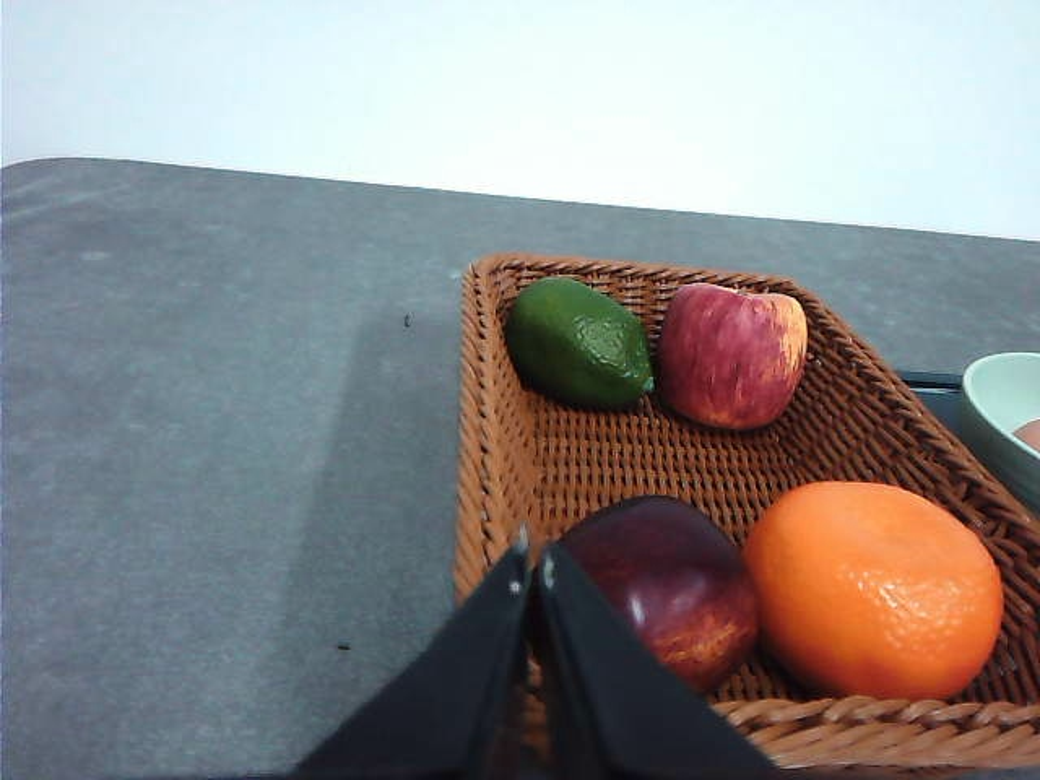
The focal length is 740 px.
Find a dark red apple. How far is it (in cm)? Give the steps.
Position in the image: (670, 584)
Endpoints: (615, 506), (743, 657)
Apparent span = √((743 - 615)² + (657 - 506)²) = 198 px
True span ≈ 5.5 cm
Depth = focal length × true span / apparent span = 740 × 5.5 / 198 = 20.6 cm
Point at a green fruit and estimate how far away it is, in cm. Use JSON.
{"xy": [577, 342], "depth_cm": 35.2}
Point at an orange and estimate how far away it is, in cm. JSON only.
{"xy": [875, 587], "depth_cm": 21.3}
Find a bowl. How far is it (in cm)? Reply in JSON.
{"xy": [1003, 400], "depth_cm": 37.8}
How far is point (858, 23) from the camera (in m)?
0.669
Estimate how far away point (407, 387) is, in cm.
39.9
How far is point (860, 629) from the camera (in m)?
0.210
